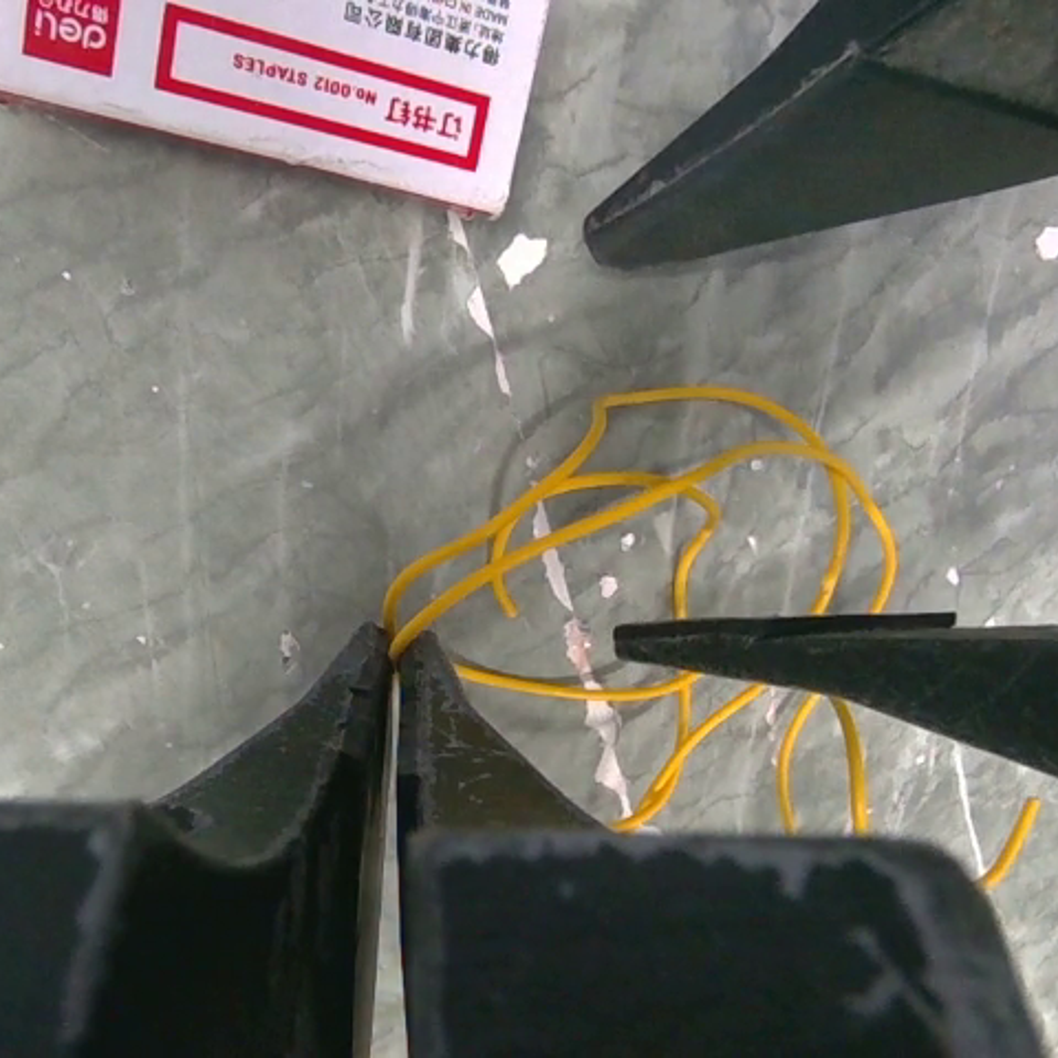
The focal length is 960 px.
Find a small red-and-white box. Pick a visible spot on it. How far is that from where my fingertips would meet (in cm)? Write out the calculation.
Where the fingertips would meet: at (399, 647), depth: about 14.9 cm
Small red-and-white box: at (373, 89), depth: about 12.3 cm
Ahead = object depth - fingertip depth = 12.3 - 14.9 = -2.6 cm
Right of the fingertips: about -0.2 cm
Down from the fingertips: about -7.6 cm
Distance = sqrt(ahead^2 + right^2 + down^2) = sqrt((-2.6)^2 + (-0.2)^2 + (-7.6)^2) = 8.0 cm
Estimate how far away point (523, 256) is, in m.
0.153
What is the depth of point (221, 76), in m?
0.118
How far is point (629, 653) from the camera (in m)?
0.143
